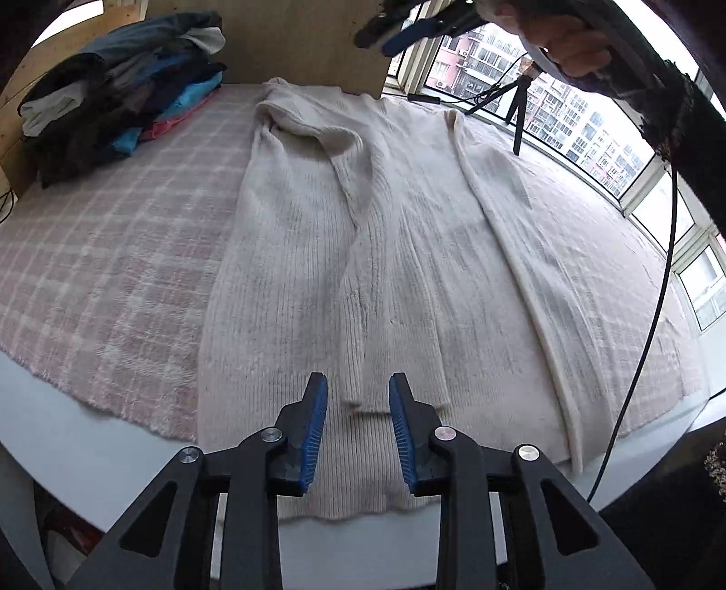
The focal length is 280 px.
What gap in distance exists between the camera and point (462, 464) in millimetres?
62

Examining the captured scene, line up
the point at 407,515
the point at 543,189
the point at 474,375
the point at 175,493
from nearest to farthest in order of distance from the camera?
the point at 175,493 → the point at 407,515 → the point at 474,375 → the point at 543,189

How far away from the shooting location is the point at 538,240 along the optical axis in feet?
0.87

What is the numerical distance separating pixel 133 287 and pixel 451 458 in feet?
0.65

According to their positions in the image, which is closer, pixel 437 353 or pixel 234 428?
pixel 234 428

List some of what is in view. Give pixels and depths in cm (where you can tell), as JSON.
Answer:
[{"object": "white bench", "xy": [90, 449]}, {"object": "long cream ribbed cardigan", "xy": [454, 254], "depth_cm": 21.4}, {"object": "dark sleeve", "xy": [680, 113]}, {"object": "black cable", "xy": [655, 318]}, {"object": "checked pink cloth", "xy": [104, 272]}]

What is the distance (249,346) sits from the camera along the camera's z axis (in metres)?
0.14

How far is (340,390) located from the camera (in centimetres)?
14.0

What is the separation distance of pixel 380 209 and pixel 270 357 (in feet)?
0.45

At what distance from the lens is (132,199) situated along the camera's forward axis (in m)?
0.17

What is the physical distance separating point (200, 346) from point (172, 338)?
0.02 meters

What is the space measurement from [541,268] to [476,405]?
0.18 meters

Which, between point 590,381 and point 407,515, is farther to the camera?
point 590,381

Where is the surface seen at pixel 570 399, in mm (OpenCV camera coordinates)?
(168, 73, 165)

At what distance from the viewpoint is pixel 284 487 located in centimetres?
6.2

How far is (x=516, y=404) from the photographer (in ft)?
0.52

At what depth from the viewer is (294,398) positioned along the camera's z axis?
0.439ft

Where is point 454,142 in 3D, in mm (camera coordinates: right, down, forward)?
(147, -250, 352)
